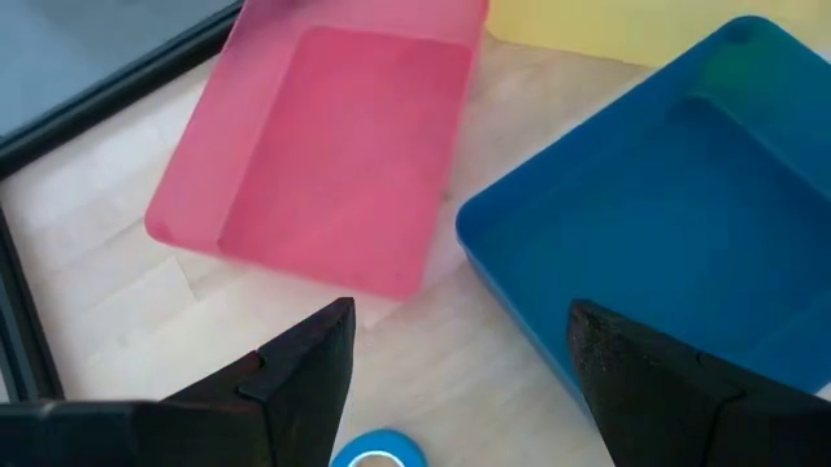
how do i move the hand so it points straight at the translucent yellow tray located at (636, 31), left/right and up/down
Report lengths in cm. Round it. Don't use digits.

Sixteen centimetres right and ten centimetres up.

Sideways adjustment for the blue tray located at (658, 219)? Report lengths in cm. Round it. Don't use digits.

Seventeen centimetres right.

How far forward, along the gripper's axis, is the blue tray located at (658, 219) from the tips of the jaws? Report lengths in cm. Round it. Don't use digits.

Twenty centimetres.

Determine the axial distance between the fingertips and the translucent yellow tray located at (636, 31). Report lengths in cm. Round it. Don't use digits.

Twenty-six centimetres.

